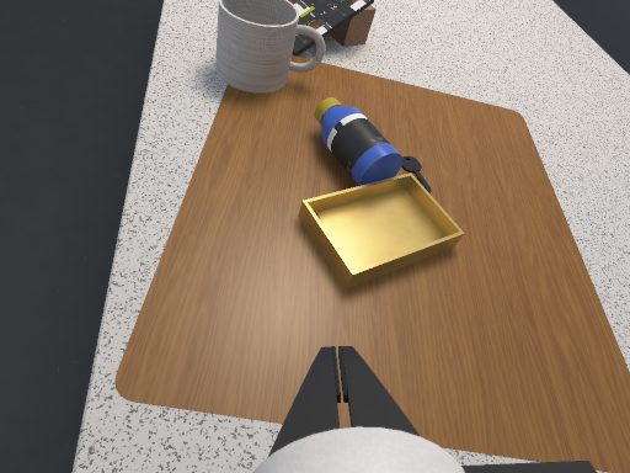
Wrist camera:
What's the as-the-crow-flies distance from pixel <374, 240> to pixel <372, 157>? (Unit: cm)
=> 7.7 cm
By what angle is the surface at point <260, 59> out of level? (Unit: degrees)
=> 90°
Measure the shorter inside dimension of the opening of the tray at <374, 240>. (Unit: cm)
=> 7.6 cm
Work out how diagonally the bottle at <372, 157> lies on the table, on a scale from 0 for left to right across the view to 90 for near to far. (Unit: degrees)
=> 59°
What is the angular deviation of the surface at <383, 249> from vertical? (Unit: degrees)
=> 90°
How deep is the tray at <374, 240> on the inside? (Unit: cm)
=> 1.8 cm
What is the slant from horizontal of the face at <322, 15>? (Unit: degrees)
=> 30°
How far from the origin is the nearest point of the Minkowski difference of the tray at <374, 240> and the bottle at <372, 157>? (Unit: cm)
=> 0.5 cm
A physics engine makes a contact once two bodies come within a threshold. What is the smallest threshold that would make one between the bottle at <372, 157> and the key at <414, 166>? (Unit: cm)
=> 3.3 cm
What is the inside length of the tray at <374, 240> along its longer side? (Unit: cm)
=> 11.9 cm
